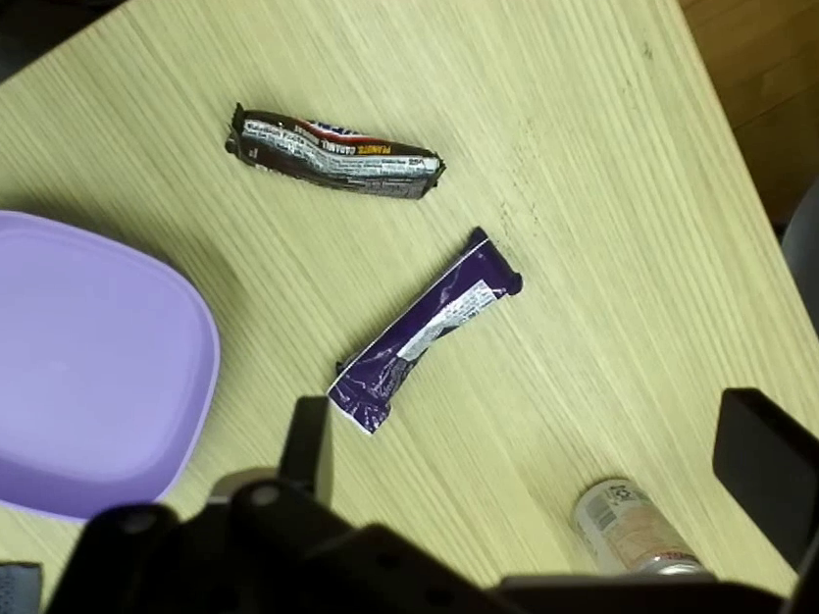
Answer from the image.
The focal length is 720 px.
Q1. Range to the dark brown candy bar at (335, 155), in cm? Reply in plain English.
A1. 41.7 cm.

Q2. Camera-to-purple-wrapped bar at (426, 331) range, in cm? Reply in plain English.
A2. The camera is 44.7 cm from the purple-wrapped bar at (426, 331).

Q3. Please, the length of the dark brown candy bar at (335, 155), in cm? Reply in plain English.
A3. That's around 12.2 cm.

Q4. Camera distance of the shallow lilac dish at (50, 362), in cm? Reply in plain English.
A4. The shallow lilac dish at (50, 362) sits about 45.4 cm away.

